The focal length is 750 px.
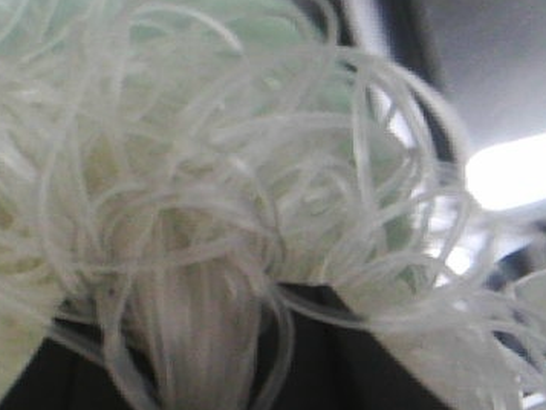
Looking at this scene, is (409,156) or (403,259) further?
(409,156)

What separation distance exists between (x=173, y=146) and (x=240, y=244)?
2.9 centimetres

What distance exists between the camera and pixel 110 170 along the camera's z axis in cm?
13.0

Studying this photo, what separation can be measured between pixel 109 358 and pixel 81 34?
0.08 metres

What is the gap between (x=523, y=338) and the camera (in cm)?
20.4

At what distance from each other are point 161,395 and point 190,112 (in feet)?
0.20

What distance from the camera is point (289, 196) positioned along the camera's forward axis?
0.468 ft

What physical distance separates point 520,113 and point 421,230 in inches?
1.64

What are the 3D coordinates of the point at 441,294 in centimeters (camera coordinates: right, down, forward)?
(3.4, 1.8, 16.0)

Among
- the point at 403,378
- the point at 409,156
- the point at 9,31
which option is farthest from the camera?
the point at 409,156

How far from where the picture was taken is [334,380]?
0.300 ft

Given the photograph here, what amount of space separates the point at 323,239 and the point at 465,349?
0.04 metres

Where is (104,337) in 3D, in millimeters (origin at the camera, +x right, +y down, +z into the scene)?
(-21, 17, 94)

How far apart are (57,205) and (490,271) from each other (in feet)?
0.38

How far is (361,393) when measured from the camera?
0.279 ft

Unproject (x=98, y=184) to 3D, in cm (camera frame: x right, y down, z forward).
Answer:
(-3.0, -0.4, 12.8)

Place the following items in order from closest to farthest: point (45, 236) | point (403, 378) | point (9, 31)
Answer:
point (403, 378), point (45, 236), point (9, 31)

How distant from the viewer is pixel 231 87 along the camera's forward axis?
0.504ft

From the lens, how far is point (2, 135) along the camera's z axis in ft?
0.42

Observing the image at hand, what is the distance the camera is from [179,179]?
125mm

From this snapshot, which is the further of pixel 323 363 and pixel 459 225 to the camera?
pixel 459 225

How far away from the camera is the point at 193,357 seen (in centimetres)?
9.7

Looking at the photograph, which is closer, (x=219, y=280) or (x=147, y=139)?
(x=219, y=280)
